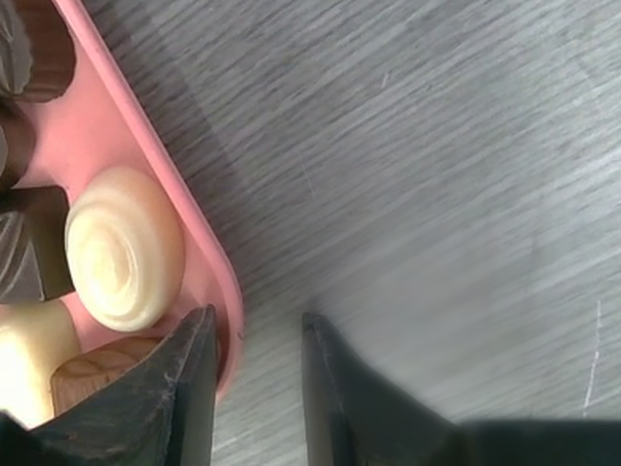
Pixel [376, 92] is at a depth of 13.5 cm.
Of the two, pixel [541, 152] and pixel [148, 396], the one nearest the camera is pixel [148, 396].
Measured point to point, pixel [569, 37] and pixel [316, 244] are 6.8 cm apart.
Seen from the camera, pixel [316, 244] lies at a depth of 14.5 cm.
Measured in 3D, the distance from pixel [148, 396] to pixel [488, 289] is 8.6 cm.
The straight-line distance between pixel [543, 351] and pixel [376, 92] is 7.1 cm.
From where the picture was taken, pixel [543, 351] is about 14.7 cm away.
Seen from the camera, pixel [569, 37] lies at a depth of 12.7 cm.
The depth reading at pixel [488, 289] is 14.4 cm.
